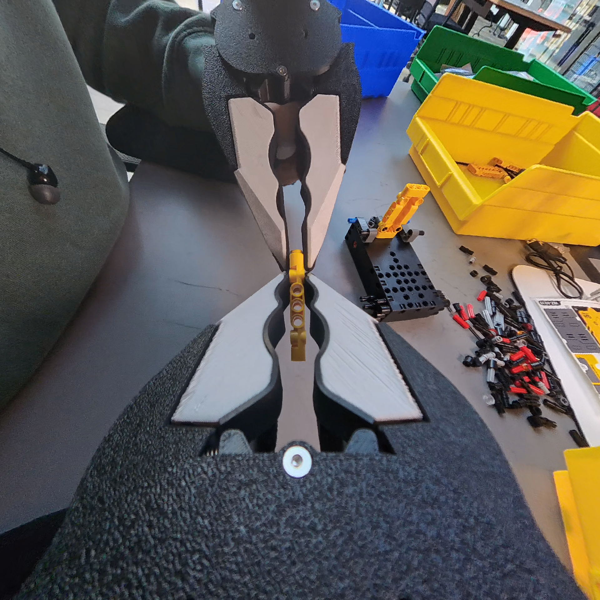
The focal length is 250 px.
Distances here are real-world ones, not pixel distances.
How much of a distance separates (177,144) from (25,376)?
0.246 meters

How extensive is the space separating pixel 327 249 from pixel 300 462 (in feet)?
0.752

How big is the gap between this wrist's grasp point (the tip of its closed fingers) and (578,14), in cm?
647.9

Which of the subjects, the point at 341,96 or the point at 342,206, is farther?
the point at 342,206

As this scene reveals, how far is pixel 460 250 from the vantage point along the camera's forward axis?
0.312 m

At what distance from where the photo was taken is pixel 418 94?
0.563m

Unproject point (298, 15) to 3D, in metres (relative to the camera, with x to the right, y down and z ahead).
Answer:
(-0.001, -0.162, 0.144)

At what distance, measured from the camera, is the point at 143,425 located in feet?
0.203

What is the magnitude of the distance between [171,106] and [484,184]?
46.0 cm

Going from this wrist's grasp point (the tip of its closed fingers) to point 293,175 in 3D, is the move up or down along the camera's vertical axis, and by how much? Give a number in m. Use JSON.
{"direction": "up", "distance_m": 0.089}

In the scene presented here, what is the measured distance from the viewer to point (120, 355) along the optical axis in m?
0.170

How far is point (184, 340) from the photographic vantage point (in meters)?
0.184

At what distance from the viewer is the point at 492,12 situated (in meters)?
2.250

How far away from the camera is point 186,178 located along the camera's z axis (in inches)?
10.74

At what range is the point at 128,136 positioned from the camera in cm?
26.3

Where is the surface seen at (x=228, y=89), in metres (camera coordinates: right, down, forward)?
(-0.041, -0.122, 0.145)

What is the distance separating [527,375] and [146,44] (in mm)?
457

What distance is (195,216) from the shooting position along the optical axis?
248mm

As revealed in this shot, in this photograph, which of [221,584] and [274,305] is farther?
[274,305]

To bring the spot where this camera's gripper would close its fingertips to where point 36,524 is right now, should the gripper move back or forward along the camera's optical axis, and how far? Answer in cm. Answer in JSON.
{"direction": "back", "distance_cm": 3.7}

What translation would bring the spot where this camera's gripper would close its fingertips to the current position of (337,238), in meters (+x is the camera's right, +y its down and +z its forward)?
(0.041, -0.053, 0.124)

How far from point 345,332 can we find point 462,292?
24.4 centimetres

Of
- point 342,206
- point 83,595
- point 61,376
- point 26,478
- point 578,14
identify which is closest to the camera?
point 83,595

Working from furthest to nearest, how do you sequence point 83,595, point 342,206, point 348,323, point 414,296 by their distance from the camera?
point 342,206 > point 414,296 > point 348,323 > point 83,595

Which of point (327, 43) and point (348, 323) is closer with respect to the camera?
point (348, 323)

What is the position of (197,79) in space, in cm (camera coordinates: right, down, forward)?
(-9.4, -20.0, 22.9)

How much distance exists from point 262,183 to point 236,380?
0.380 feet
